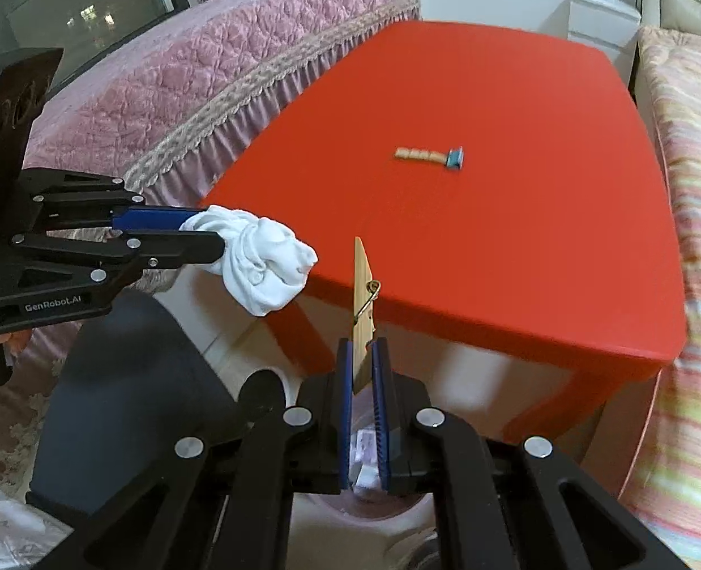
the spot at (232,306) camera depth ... 730 millimeters.
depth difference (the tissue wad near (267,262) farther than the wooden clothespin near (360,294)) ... 39 millimeters.
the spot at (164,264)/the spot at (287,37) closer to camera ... The spot at (164,264).
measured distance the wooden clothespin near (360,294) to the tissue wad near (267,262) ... 61 millimeters.
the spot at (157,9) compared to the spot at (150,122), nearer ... The spot at (150,122).
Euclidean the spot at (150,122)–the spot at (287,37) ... 276 millimeters.
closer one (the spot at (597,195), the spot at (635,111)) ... The spot at (597,195).
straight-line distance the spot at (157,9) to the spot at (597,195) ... 1391 millimeters.
